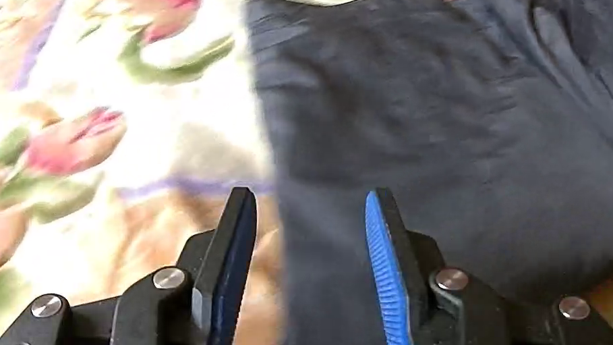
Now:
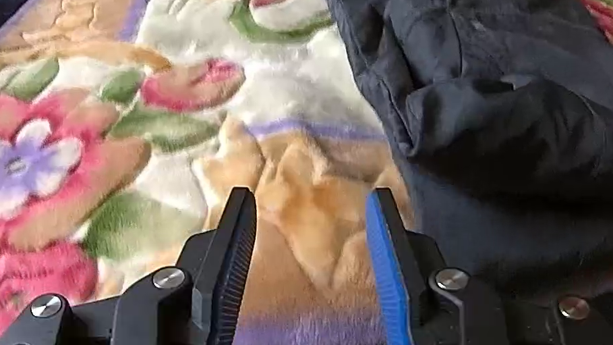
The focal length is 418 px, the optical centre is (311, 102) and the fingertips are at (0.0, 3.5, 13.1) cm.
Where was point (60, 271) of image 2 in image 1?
out of view
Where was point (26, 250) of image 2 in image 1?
out of view
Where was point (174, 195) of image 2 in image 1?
[46, 272]
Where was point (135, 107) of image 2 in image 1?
[20, 170]
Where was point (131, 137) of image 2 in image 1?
[13, 205]
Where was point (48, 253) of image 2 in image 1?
out of view
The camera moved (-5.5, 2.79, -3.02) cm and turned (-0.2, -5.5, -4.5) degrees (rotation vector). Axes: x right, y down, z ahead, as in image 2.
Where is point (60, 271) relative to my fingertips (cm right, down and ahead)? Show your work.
Same point in image 1: out of view, so can't triangulate
Estimated depth: about 17.4 cm
Right of the camera: about -13.0 cm
Down from the camera: about 8.8 cm
From the fingertips = (right, down, depth) - fingertips = (-13.0, 8.8, 17.4) - (0.0, 3.5, 13.1) = (-13.0, 5.3, 4.3) cm
If I closed now, would that point be between the fingertips? no
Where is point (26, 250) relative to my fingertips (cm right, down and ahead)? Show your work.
Same point in image 1: out of view, so can't triangulate
Estimated depth: about 18.1 cm
Right of the camera: about -15.8 cm
Down from the camera: about 8.2 cm
From the fingertips = (right, down, depth) - fingertips = (-15.8, 8.2, 18.1) - (0.0, 3.5, 13.1) = (-15.8, 4.7, 5.0) cm
If I closed now, would that point be between the fingertips? no
